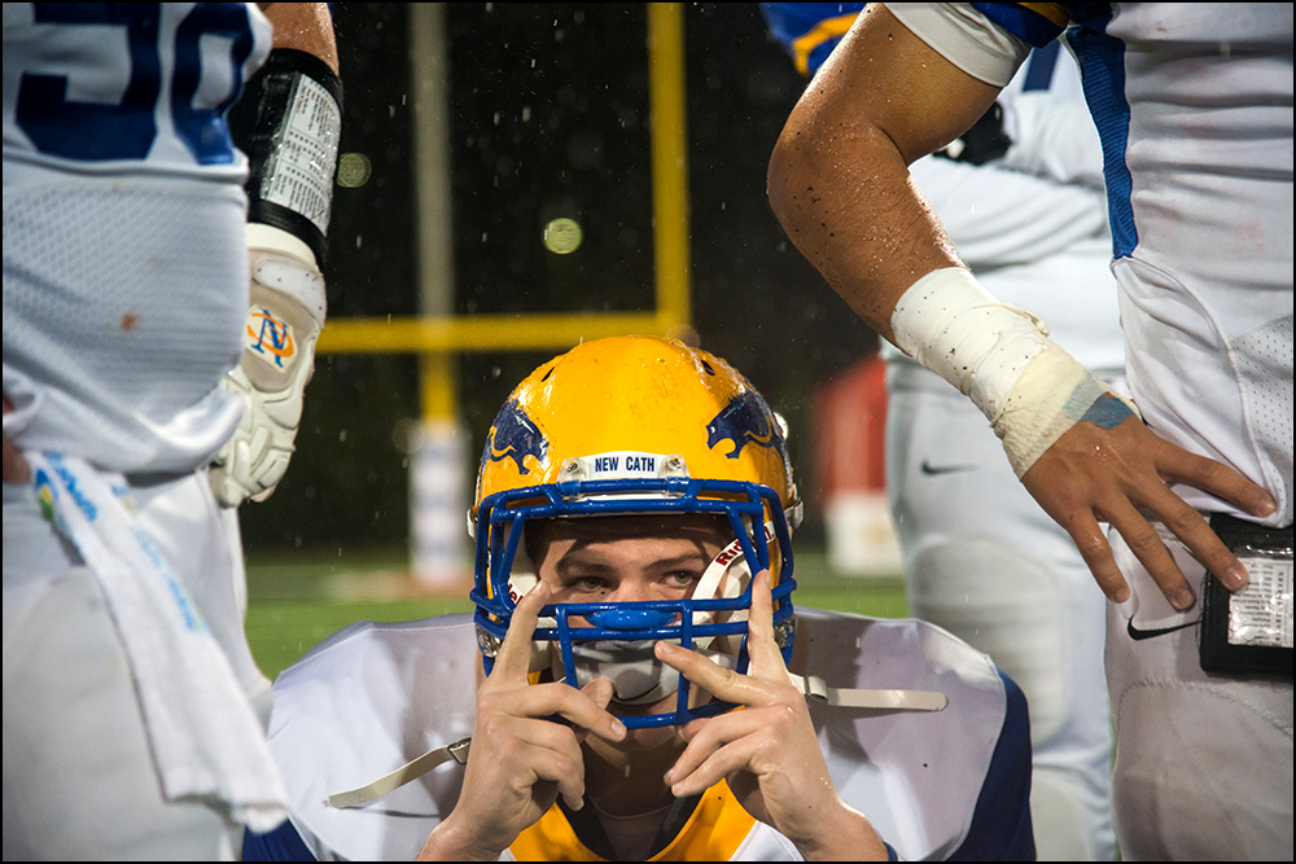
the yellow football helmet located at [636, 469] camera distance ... 1.32 m
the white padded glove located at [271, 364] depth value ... 1.21 m
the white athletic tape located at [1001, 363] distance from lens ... 1.22 m
